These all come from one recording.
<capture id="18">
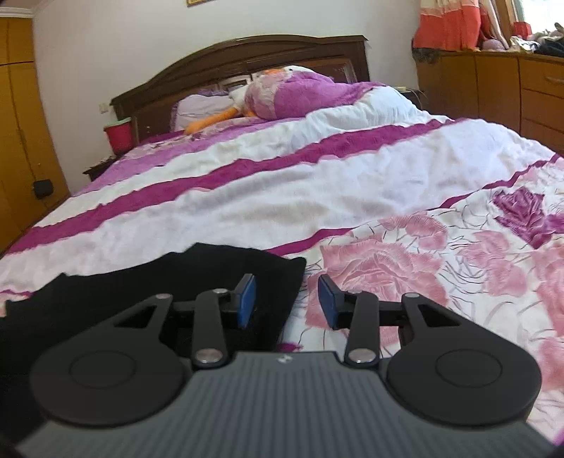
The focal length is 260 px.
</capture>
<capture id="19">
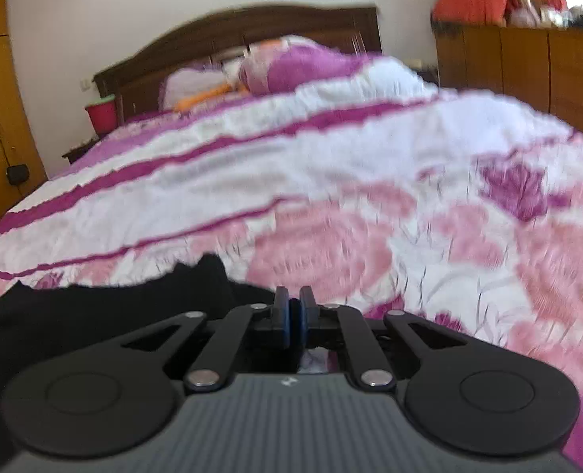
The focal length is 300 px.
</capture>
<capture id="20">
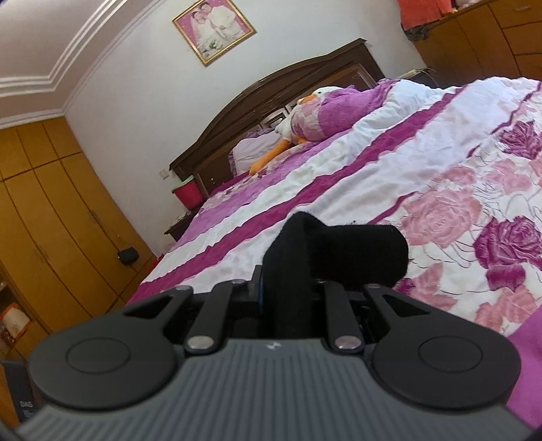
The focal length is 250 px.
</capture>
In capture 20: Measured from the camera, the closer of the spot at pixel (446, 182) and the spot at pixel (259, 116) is the spot at pixel (446, 182).
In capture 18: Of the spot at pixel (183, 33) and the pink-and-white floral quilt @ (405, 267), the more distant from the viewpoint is the spot at pixel (183, 33).
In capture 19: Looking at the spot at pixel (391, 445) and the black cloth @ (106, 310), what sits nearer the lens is the spot at pixel (391, 445).
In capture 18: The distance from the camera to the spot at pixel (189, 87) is 1.729 m.
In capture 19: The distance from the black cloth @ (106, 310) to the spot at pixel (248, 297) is 0.118 m.
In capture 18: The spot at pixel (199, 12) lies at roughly 1.490 m from the camera.
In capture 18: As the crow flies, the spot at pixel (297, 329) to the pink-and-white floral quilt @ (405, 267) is 0.102 m.
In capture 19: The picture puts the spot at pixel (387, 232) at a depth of 0.226 m.
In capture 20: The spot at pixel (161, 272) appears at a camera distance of 0.998 m.
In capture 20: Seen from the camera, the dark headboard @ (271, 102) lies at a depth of 2.007 m.
